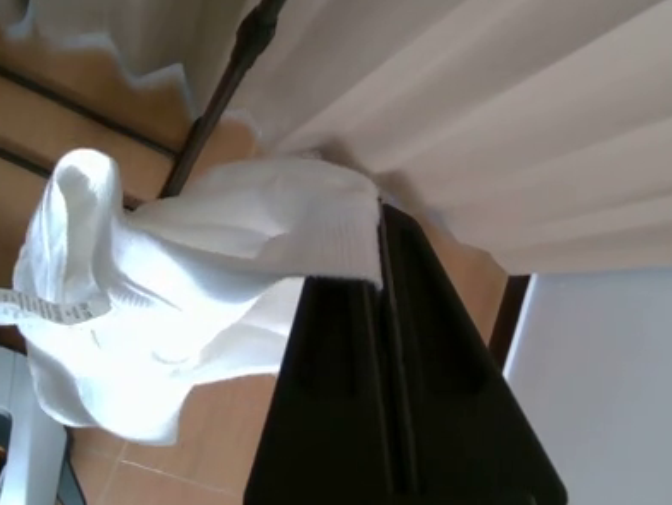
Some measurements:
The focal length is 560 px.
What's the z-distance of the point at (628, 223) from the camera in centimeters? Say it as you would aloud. One hundred nine centimetres
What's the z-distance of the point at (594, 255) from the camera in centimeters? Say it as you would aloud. One hundred thirty centimetres
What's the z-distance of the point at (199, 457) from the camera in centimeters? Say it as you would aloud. One hundred twenty-eight centimetres
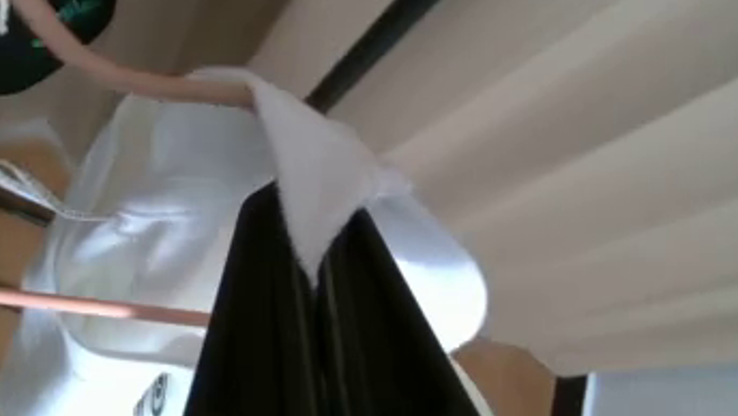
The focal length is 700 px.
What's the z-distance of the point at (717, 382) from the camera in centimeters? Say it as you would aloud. One hundred thirty-four centimetres
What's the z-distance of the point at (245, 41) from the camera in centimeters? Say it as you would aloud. Eighty-four centimetres
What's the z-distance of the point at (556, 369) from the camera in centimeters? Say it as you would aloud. One hundred sixty-six centimetres
